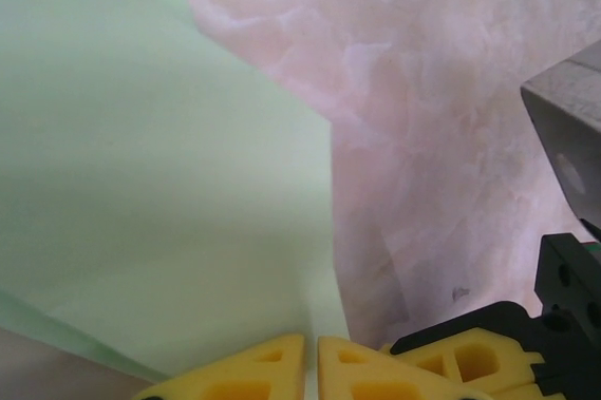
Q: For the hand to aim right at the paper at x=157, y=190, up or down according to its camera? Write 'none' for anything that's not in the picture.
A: up
